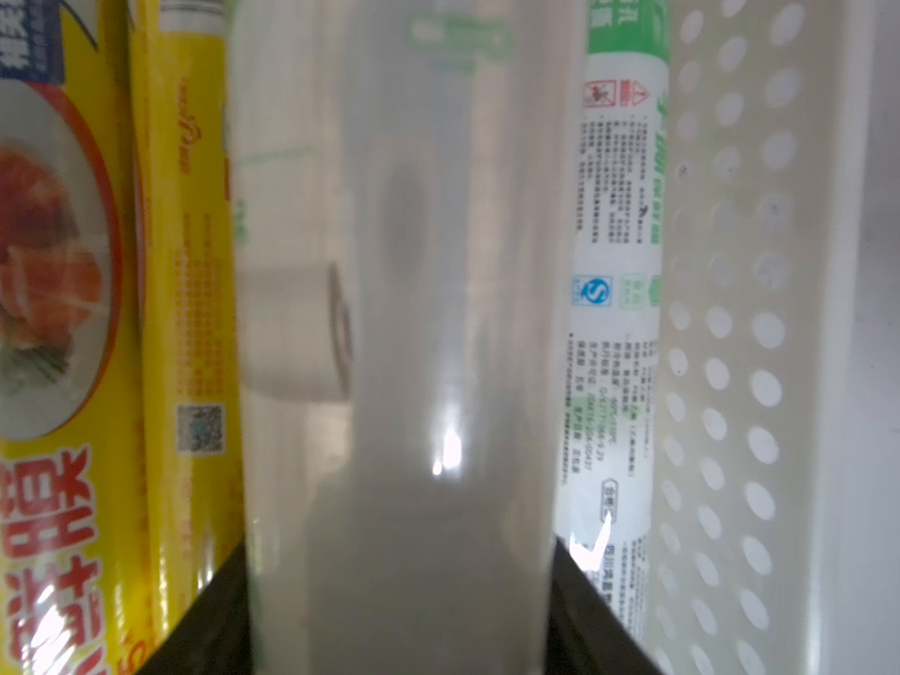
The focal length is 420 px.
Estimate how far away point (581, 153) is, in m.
0.127
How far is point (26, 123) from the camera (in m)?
0.086
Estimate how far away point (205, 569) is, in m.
0.095
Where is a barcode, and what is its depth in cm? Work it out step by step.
Position in the image: (200, 419)
Edges: (200, 404), (201, 455)
Apparent size = sqrt((201 - 200)^2 + (455 - 404)^2) = 51 px
Actual size ≈ 1.1 cm
Distance = focal length * actual size / apparent size = 420 * 1.1 / 51 = 9.1 cm
